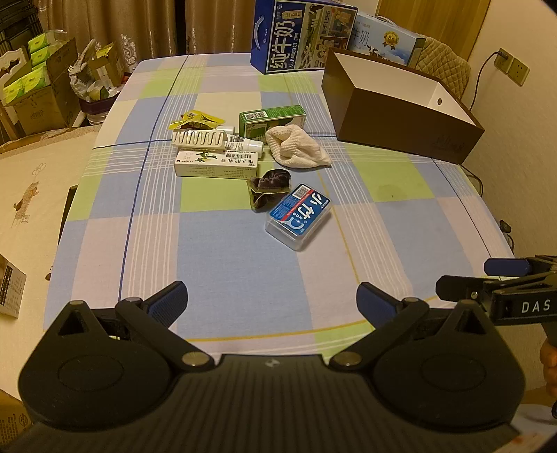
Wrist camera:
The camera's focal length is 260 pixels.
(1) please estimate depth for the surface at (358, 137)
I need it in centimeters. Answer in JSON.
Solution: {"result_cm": 47.7}
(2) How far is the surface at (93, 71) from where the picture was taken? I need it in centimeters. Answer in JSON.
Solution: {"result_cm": 82.9}
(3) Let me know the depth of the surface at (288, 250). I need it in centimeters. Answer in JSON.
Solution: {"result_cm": 33.0}
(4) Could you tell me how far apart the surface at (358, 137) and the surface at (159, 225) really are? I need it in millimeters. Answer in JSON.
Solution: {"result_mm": 396}
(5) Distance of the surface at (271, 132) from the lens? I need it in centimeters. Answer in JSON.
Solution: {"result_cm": 40.6}
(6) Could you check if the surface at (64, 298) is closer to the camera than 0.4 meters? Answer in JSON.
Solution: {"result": true}
